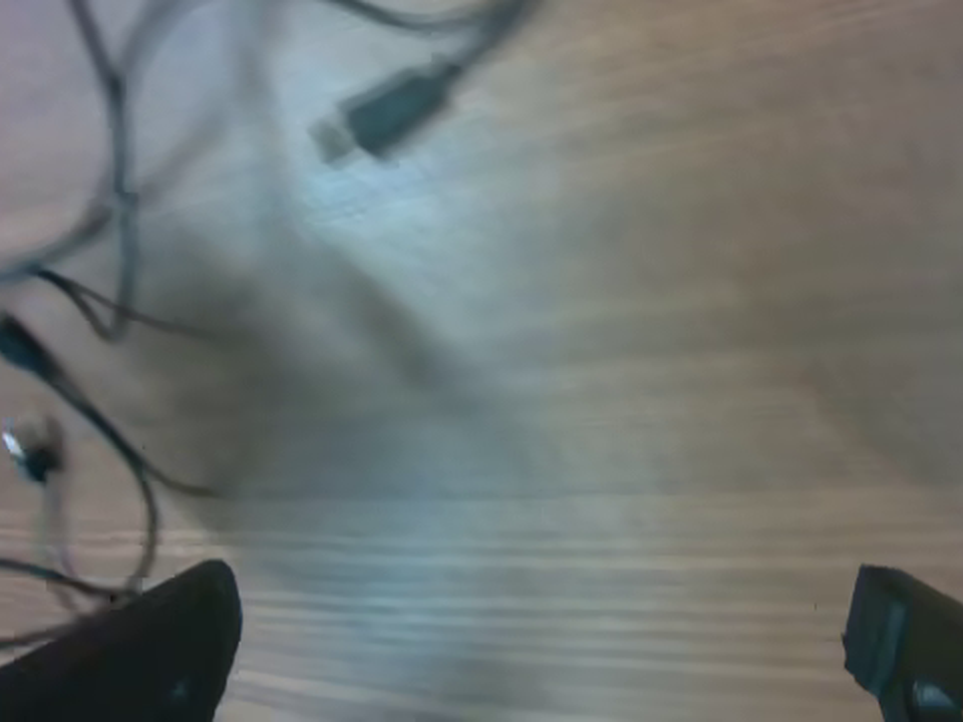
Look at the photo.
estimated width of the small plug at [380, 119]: 19 mm
